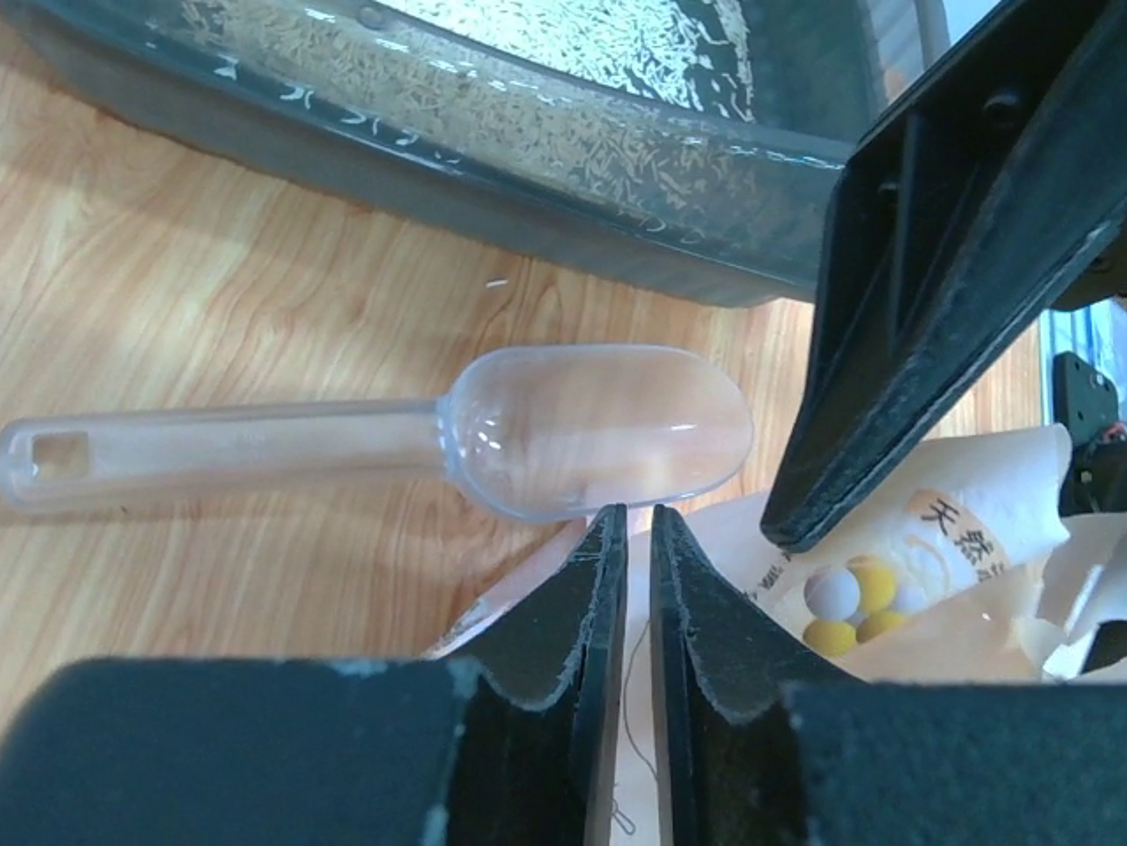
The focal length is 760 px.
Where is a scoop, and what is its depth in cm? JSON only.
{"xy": [566, 430], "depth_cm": 30.3}
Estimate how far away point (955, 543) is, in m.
0.128
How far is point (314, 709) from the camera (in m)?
0.032
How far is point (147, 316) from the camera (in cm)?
23.2
